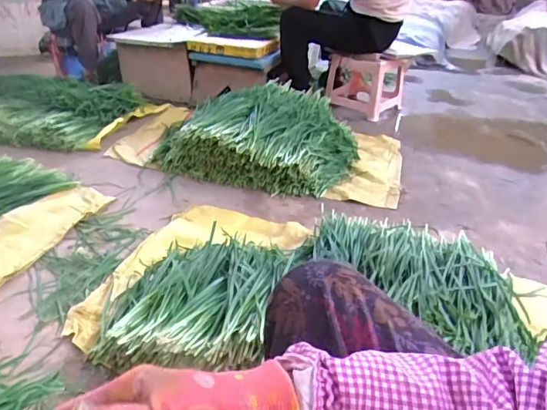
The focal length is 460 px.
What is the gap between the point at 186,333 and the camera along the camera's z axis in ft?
2.434

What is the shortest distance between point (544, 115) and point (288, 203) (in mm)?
1572

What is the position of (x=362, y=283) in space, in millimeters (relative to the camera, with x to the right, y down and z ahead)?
(88, 78, 459)

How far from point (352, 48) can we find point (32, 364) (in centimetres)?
162.7

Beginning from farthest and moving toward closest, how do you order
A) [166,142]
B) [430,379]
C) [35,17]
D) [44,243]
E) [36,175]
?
[35,17] → [166,142] → [36,175] → [44,243] → [430,379]

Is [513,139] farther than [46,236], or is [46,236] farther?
[513,139]

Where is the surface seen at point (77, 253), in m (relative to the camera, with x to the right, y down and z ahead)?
(-0.462, 0.115, 1.066)

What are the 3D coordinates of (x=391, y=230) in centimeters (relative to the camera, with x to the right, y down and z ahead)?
(27.1, 6.0, 107.5)

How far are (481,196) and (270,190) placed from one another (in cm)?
64.0

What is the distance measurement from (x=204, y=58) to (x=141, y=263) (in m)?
1.090

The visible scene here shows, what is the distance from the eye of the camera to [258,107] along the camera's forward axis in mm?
1492

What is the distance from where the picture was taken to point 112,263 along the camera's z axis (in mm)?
1064

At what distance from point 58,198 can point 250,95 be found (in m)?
0.691

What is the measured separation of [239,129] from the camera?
136.1cm

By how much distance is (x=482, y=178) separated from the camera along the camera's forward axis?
59.45 inches

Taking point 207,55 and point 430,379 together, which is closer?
point 430,379

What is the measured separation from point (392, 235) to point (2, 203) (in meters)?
0.996

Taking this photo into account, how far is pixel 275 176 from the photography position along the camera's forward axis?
4.486 ft

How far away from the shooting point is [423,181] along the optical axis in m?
1.518

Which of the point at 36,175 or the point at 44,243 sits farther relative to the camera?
the point at 36,175

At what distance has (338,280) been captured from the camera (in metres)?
0.454

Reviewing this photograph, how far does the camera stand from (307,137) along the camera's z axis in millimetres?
1467

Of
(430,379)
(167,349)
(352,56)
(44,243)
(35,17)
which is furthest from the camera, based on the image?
(35,17)
